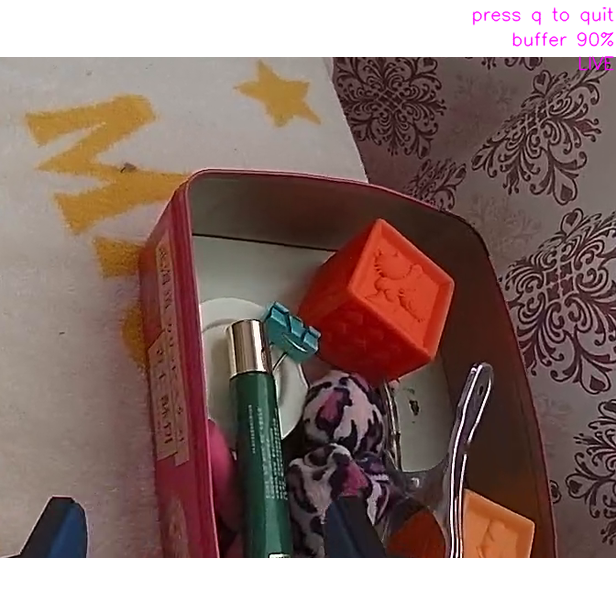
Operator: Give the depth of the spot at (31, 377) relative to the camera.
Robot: Approximately 21.0 cm.
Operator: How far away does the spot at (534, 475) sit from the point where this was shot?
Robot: Approximately 26.5 cm.
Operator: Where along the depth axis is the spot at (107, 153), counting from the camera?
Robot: Approximately 27.0 cm.
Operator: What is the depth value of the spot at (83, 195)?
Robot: Approximately 25.4 cm.
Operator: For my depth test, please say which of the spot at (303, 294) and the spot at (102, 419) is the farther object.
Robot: The spot at (303, 294).
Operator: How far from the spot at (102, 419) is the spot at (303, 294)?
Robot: Approximately 12.4 cm.
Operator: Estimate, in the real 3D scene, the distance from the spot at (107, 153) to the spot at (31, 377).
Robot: Approximately 12.6 cm.
